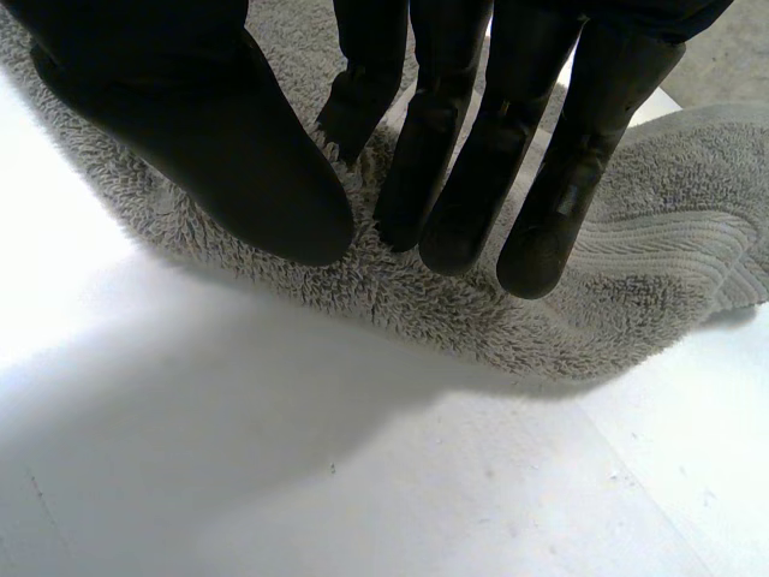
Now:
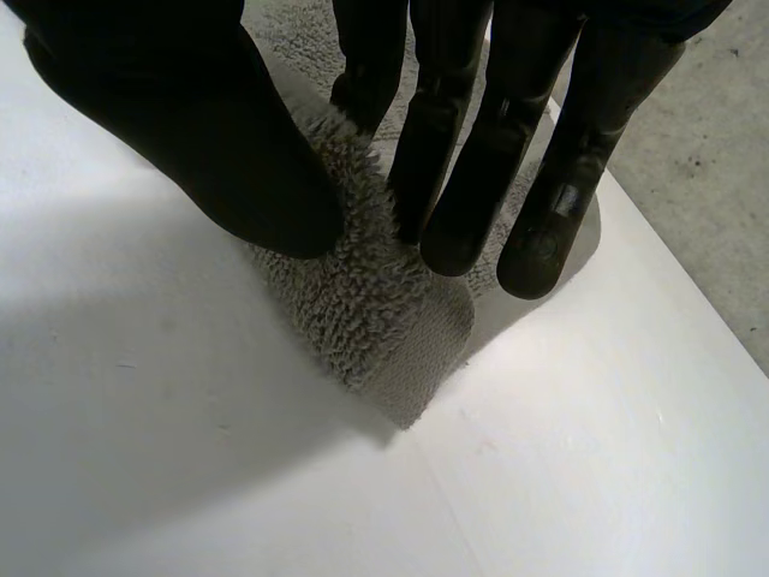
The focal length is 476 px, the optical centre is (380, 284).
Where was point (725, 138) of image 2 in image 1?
out of view
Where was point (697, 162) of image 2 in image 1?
out of view
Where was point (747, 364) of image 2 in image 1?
out of view
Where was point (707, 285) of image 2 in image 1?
out of view
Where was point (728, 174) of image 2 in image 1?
out of view
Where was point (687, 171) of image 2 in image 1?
out of view
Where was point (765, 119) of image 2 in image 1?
out of view
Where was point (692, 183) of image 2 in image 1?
out of view
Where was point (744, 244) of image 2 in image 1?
out of view
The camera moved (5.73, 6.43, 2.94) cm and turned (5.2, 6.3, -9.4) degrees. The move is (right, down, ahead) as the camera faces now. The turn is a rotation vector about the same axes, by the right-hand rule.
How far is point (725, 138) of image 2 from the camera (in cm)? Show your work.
Match in image 1: out of view, so can't triangulate
Depth by eye ≈ 52.2 cm
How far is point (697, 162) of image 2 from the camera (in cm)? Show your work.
Match in image 1: out of view, so can't triangulate
Depth by eye ≈ 54.1 cm
